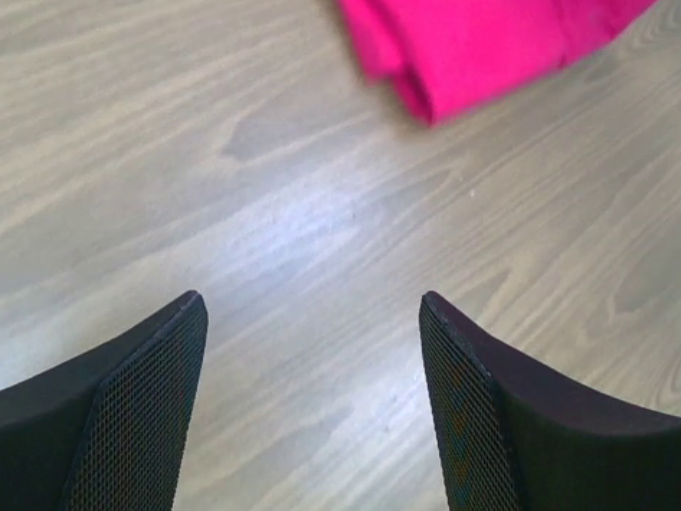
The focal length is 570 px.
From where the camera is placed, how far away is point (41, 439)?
2.62 inches

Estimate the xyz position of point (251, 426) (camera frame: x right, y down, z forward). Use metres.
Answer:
(-0.044, 0.084, 0.281)

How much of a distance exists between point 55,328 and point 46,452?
210mm

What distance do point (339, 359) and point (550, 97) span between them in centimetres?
24.1

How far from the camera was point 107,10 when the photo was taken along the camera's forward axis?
28.8cm

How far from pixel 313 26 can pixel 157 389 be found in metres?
0.277

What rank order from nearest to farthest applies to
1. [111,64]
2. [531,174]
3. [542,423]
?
[542,423], [111,64], [531,174]

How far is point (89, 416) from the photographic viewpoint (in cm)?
7.9

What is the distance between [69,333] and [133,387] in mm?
185

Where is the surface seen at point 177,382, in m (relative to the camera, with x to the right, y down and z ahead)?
(-0.035, 0.027, 0.121)

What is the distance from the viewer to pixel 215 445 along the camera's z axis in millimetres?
273

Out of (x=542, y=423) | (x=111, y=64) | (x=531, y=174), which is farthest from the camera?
(x=531, y=174)

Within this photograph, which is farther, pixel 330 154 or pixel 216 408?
pixel 330 154

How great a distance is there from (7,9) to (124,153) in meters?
0.091

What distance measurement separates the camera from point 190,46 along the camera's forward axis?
30.1 centimetres

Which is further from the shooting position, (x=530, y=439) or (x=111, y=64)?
(x=111, y=64)

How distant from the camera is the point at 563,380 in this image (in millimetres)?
89

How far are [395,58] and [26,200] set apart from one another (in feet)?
0.694

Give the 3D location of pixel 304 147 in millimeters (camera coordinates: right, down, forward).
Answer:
(-20, -61, 316)

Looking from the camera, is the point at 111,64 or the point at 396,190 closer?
the point at 111,64

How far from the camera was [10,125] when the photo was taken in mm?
262

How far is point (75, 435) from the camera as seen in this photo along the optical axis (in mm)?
75

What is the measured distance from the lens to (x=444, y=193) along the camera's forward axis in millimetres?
346
